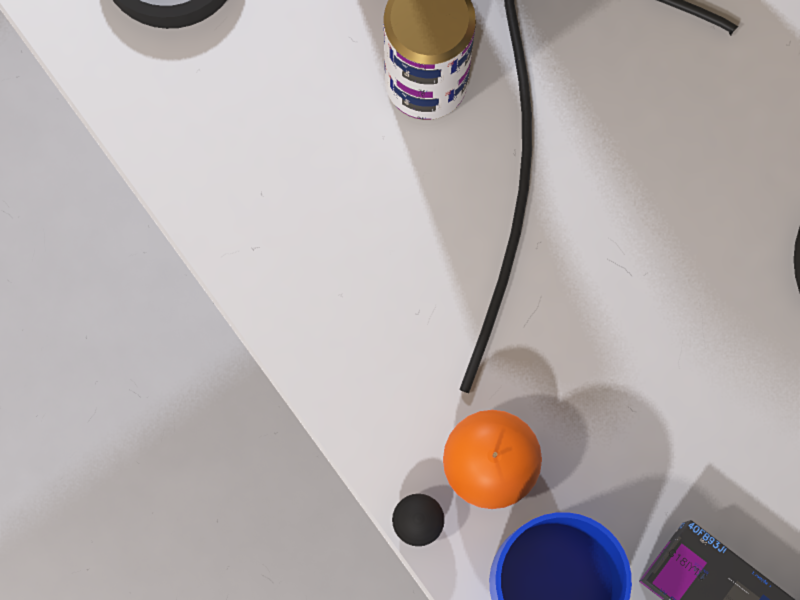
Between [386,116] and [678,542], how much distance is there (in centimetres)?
32.5

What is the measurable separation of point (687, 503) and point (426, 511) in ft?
0.541

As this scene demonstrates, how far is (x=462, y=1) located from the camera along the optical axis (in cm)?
110.7

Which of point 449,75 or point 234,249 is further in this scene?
point 234,249

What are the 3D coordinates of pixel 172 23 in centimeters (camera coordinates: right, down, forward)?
(-14.5, -17.6, 123.3)

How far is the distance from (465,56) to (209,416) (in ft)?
2.486

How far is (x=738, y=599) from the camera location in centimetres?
114.8

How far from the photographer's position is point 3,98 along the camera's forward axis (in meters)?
1.858

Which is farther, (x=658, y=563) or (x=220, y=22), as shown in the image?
(x=220, y=22)

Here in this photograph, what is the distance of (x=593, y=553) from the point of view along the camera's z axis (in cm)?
118.6

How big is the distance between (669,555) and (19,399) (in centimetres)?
83.9

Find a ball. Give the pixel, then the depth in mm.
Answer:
(418, 520), 1161 mm

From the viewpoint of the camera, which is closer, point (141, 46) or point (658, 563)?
point (658, 563)

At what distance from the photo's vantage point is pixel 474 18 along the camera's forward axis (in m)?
1.109

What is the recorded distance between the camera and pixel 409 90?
1.170 m

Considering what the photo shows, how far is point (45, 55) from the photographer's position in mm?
1241

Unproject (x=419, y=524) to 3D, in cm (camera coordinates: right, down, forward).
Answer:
(1.2, 13.5, 116.1)

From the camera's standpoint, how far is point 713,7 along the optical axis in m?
1.246
